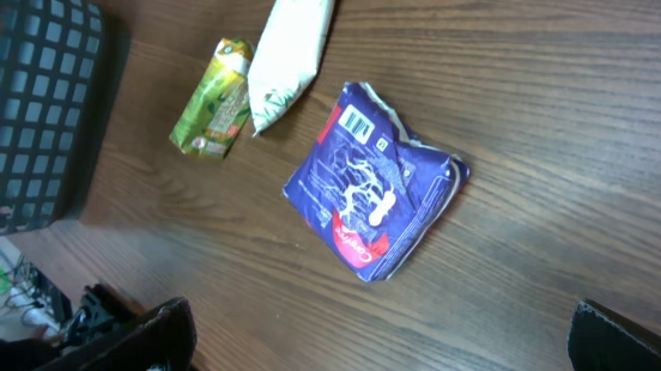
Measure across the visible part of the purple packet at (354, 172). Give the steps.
Real size ≈ 12.1 cm
Endpoints: (316, 142), (425, 230)
Size in the image = √((425 - 316)² + (230 - 142)²) = 140 px
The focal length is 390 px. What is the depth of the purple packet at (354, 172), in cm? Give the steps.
Distance = focal length × real size / size in the image = 390 × 12.1 / 140 = 33.7 cm
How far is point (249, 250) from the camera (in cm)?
45.0
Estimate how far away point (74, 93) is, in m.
0.53
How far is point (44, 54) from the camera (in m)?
0.48
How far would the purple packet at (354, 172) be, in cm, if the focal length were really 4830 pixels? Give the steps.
Distance = focal length × real size / size in the image = 4830 × 12.1 / 140 = 417.4 cm
